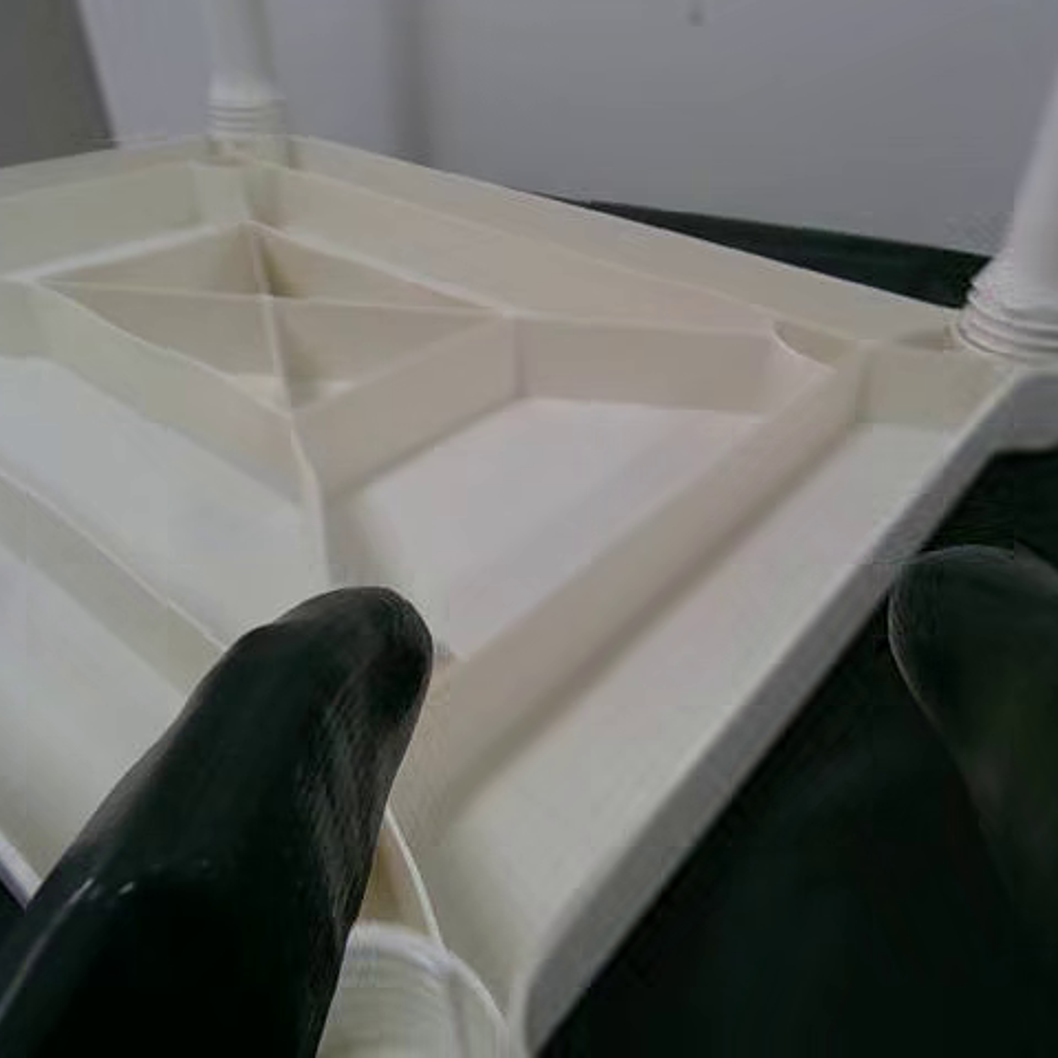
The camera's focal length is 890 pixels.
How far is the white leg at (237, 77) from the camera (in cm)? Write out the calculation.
True size ≈ 3.6 cm
Opposite edges: (212, 79), (273, 76)
Size in pixels = √((273 − 212)² + (79 − 76)²) = 61 px
Distance = focal length × true size ÷ size in pixels = 890 × 3.6 ÷ 61 = 52.5 cm
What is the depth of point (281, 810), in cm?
6.3
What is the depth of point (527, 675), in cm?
19.8
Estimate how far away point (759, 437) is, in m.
0.275
